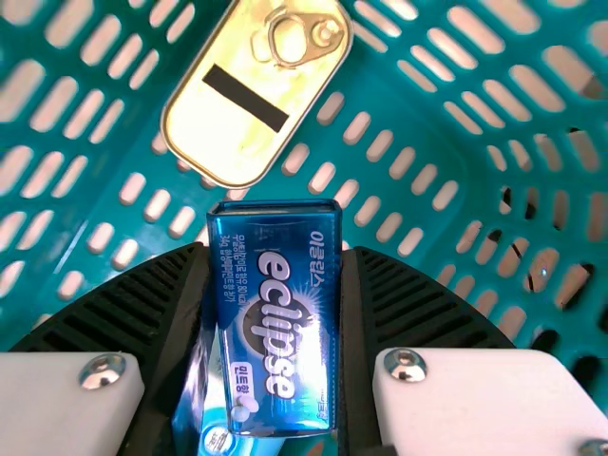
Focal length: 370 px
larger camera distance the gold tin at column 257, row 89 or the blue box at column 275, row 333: The gold tin
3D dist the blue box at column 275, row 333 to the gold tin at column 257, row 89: 11.4 cm
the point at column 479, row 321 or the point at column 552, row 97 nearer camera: The point at column 479, row 321
